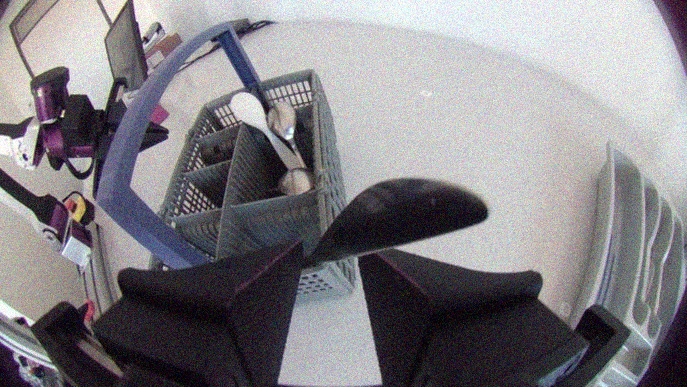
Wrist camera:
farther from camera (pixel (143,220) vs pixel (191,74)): pixel (191,74)
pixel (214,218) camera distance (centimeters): 17.8
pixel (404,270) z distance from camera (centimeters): 6.2
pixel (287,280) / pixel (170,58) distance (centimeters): 14.5
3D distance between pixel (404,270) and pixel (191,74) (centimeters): 95.0
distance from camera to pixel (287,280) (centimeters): 8.1
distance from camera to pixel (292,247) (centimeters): 8.8
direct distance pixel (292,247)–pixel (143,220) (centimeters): 6.7
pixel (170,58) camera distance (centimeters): 11.4
